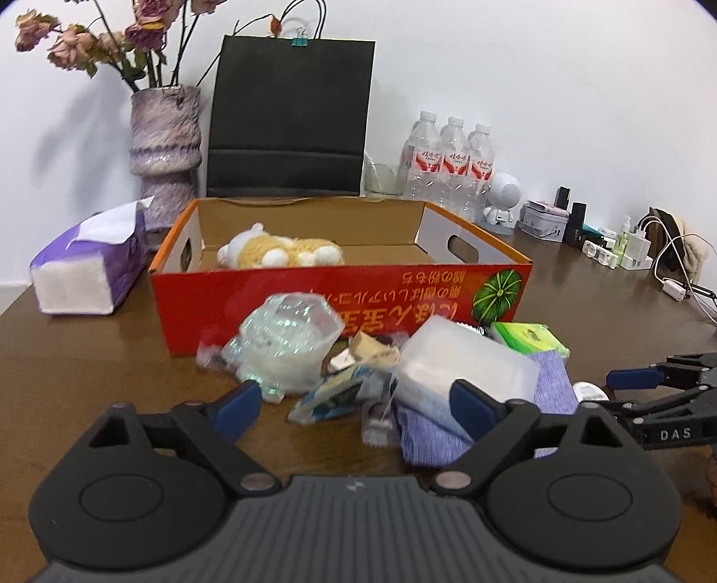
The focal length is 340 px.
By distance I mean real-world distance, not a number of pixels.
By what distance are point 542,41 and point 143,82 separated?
858mm

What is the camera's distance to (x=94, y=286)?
0.796 ft

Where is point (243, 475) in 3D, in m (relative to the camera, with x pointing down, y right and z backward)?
(0.037, -0.024, -0.061)

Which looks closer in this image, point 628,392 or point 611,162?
point 628,392

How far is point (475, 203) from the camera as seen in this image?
67.2 cm

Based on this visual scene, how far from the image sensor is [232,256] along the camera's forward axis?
1.046ft

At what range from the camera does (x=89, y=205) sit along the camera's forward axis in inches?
20.96

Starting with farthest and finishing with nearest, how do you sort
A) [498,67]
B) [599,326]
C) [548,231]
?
[548,231] > [498,67] > [599,326]

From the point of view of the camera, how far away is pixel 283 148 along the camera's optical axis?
48.9 centimetres

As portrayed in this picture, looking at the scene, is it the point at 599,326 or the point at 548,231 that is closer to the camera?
the point at 599,326

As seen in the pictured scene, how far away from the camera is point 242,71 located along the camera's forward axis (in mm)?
417

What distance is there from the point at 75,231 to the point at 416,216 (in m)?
0.451

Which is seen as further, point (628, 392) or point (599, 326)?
point (599, 326)

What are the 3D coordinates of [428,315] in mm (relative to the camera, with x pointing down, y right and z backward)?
(13, 61, -284)

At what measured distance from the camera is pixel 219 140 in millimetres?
457

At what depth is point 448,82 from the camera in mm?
572

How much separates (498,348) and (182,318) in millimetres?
216

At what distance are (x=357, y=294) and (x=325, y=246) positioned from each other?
0.280 feet

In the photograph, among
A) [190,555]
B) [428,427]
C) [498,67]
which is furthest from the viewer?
[498,67]

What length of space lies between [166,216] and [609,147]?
112.9 cm

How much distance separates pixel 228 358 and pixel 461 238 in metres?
0.319

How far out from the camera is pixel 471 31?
51.4 centimetres

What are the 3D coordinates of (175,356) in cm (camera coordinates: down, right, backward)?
(4.3, -14.1, -23.1)
